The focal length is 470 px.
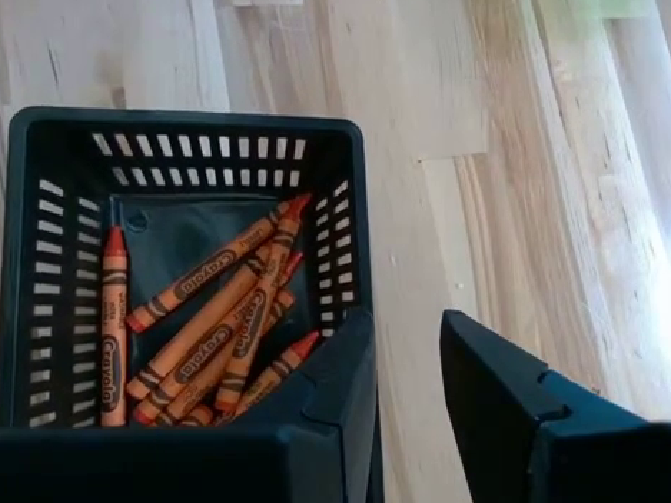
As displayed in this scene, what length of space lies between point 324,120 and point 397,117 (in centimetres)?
7.7

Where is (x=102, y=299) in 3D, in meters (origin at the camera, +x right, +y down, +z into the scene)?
(-0.093, 0.019, 0.193)

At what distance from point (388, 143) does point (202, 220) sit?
9.6 centimetres

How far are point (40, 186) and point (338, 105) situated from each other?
0.13 m

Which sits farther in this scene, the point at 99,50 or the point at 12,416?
the point at 99,50

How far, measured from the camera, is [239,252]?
200mm

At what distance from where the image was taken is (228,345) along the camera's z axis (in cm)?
19.5

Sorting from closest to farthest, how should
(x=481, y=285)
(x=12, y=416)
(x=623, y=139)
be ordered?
(x=12, y=416)
(x=481, y=285)
(x=623, y=139)

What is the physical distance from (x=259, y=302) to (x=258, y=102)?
0.315ft

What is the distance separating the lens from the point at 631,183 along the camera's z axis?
252 mm

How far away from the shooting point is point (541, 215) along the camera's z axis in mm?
239

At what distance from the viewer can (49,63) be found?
8.25 inches

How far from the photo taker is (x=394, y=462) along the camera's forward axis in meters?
0.21

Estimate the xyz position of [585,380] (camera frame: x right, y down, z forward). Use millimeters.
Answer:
(129, 67, 229)

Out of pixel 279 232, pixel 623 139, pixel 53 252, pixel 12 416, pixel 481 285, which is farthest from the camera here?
pixel 623 139

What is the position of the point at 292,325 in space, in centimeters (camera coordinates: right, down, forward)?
(-1.8, 3.2, 20.6)

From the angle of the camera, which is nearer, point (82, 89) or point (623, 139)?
point (82, 89)

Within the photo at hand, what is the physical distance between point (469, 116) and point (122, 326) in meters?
0.19

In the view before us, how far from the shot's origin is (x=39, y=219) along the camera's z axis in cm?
15.6

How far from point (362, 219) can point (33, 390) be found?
117 millimetres

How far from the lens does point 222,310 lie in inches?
7.72

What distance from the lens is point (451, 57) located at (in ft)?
0.80

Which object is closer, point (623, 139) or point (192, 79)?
point (192, 79)
